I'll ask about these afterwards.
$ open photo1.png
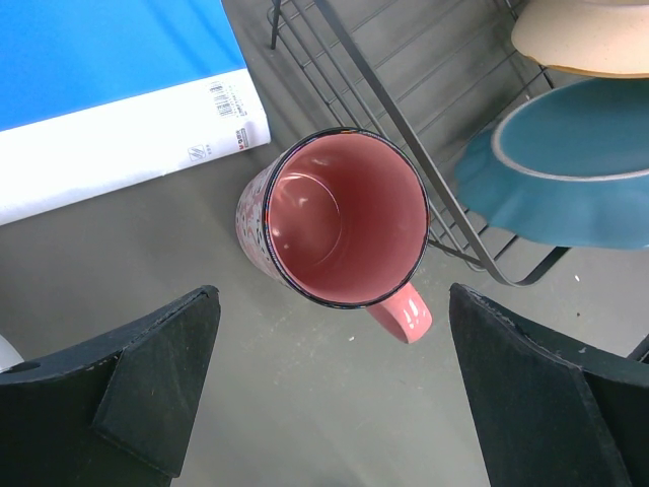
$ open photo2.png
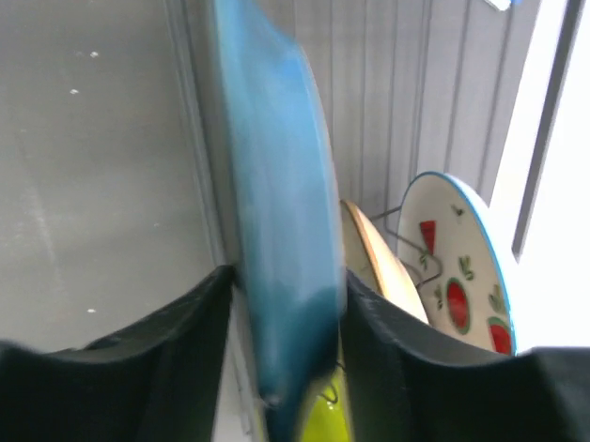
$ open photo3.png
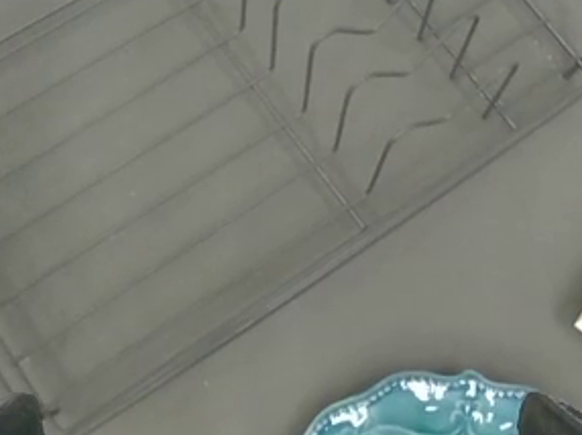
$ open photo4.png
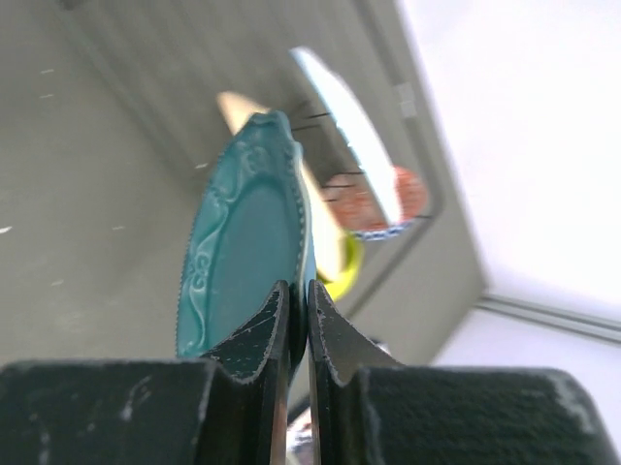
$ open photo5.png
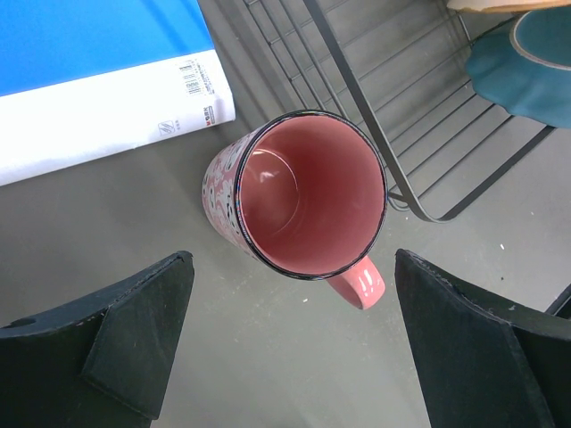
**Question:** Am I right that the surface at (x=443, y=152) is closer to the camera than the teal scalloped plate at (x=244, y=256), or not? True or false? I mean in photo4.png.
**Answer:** false

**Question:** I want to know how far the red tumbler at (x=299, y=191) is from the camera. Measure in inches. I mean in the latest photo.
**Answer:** 11.3 inches

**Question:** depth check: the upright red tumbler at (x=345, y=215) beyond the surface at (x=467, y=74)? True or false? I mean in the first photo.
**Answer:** false

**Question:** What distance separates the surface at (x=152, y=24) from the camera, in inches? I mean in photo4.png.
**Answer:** 14.8 inches

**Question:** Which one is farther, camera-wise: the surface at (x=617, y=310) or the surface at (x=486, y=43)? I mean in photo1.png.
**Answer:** the surface at (x=617, y=310)

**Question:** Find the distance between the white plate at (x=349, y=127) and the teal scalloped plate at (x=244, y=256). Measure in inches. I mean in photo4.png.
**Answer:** 6.3 inches

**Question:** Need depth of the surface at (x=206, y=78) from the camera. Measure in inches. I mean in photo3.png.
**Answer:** 19.0 inches

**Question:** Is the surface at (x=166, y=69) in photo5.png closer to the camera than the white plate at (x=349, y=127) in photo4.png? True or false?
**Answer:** true

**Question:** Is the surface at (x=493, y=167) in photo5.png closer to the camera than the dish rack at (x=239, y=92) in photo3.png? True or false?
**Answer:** true

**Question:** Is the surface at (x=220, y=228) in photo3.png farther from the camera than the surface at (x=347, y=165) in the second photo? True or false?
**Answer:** true

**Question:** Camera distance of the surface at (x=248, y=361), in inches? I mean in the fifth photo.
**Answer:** 11.6 inches

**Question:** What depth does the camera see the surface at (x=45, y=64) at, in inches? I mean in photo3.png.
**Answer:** 18.9 inches

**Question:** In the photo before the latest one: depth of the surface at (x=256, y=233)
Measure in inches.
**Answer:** 7.3 inches

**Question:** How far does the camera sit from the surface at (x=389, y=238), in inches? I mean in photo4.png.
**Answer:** 23.8 inches

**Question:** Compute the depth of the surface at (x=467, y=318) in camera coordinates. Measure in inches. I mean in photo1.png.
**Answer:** 5.0 inches

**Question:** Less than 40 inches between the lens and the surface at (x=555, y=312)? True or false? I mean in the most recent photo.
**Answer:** true

